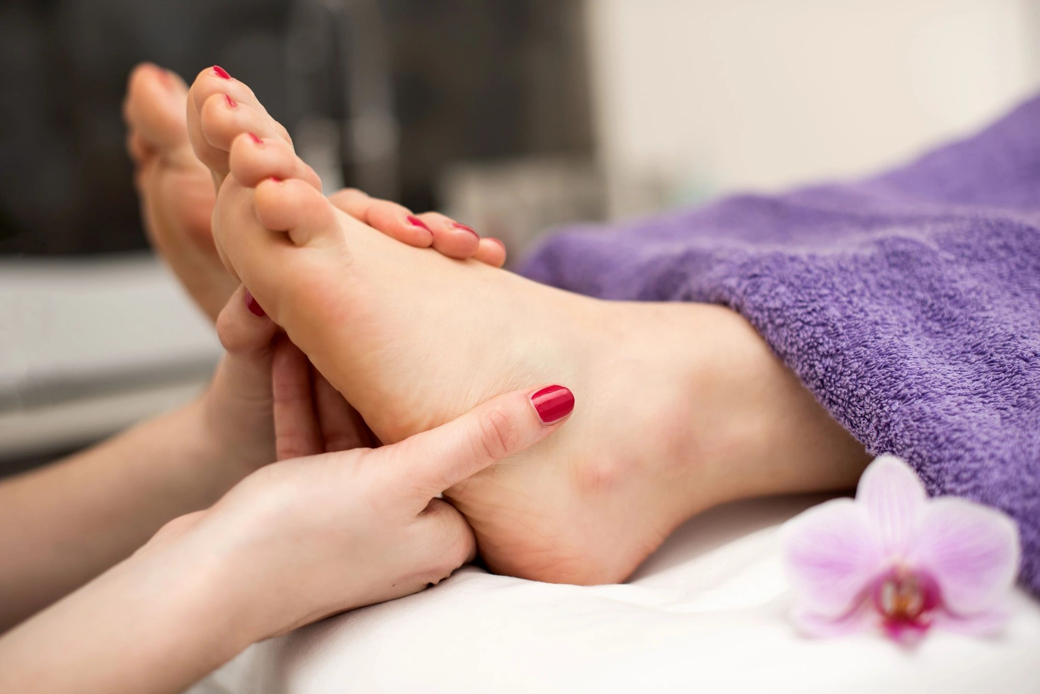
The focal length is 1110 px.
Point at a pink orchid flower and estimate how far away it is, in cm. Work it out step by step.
Pixel: (898, 559)
Endpoints: (784, 557), (1017, 561)
Size in pixels = sqrt((1017 - 784)^2 + (561 - 557)^2) = 233 px
Physical size ≈ 8.3 cm
Depth = focal length * physical size / size in pixels = 1110 * 8.3 / 233 = 39.5 cm
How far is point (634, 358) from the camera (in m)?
0.536
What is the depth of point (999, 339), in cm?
50.3
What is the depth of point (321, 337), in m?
0.467
